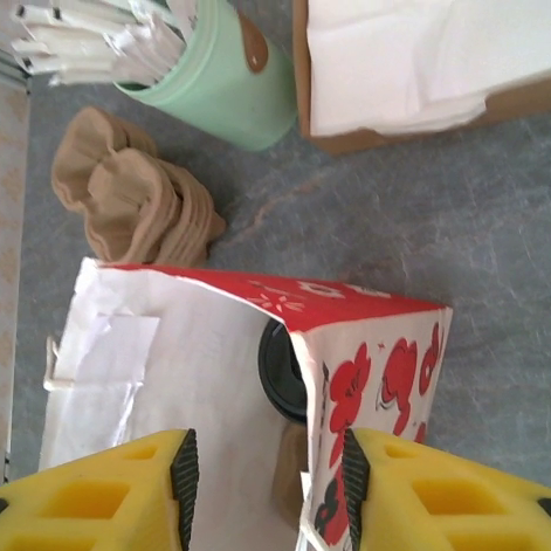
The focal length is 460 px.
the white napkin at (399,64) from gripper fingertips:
13.8 inches.
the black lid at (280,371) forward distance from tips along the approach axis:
6.6 inches.
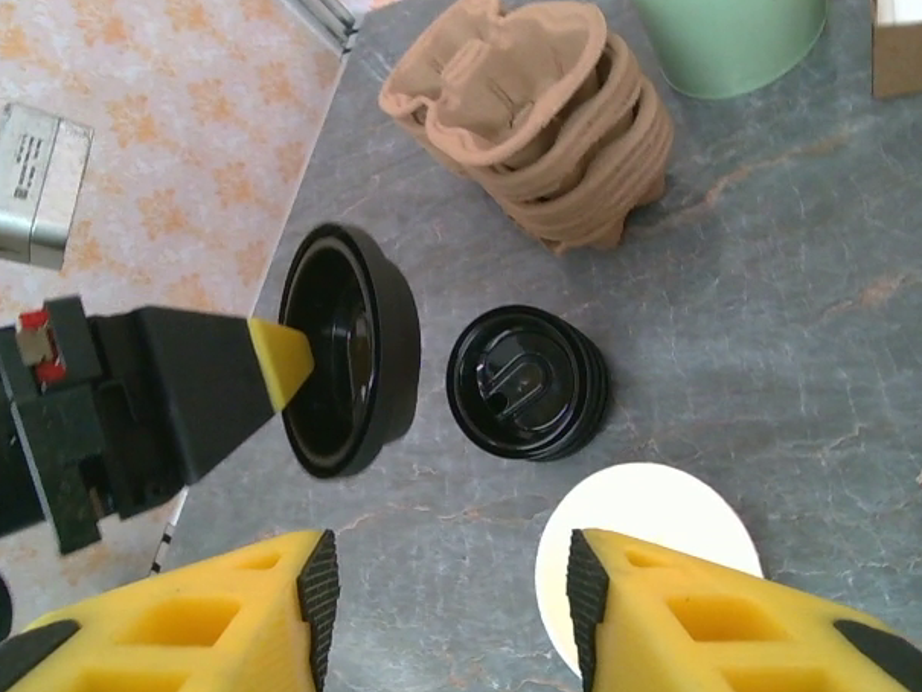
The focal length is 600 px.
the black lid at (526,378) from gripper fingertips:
10.6 inches.
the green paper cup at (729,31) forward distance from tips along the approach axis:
12.8 inches.
